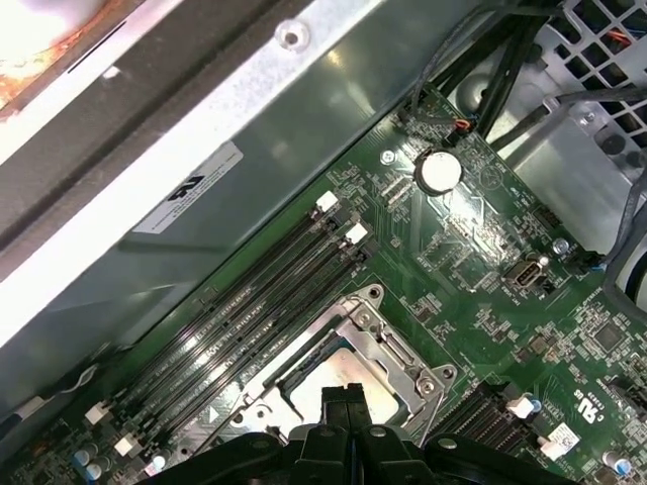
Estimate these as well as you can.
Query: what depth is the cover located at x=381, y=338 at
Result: About 0.198 m
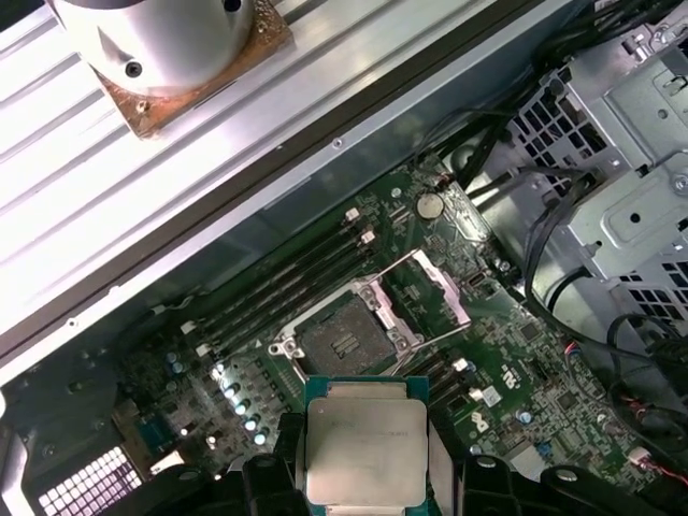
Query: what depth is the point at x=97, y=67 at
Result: About 0.331 m
